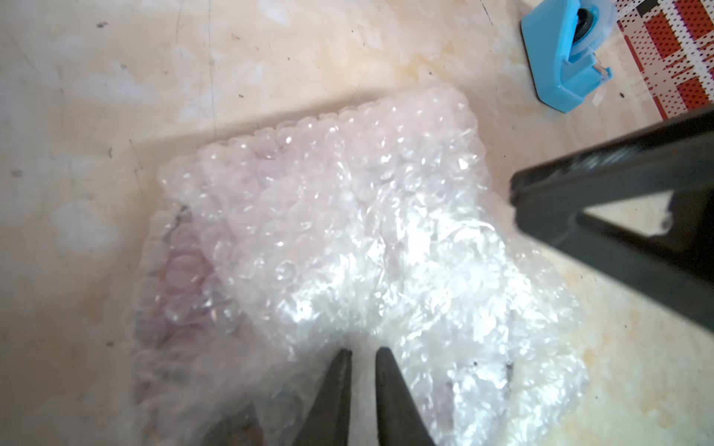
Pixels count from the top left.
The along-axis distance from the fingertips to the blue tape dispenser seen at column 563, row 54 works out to 21 cm.
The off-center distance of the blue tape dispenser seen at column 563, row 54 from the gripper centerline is 19 cm to the right.
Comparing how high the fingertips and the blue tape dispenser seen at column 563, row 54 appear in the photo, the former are lower.
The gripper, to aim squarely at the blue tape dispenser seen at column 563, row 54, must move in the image up.
